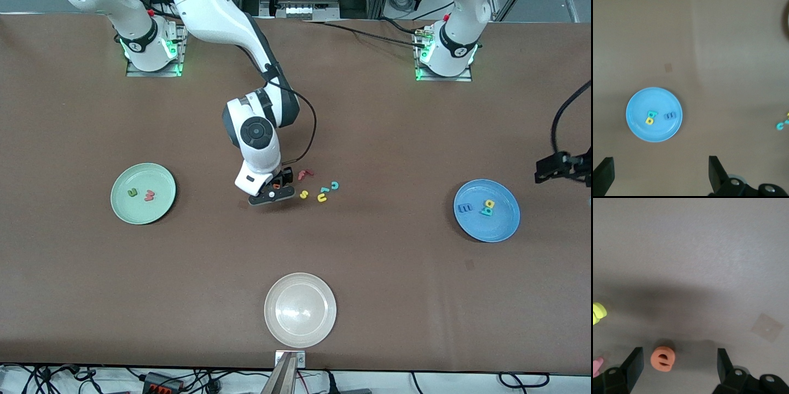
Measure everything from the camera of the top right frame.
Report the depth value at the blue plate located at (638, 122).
around 58.2 cm
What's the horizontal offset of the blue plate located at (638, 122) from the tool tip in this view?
11.3 cm left
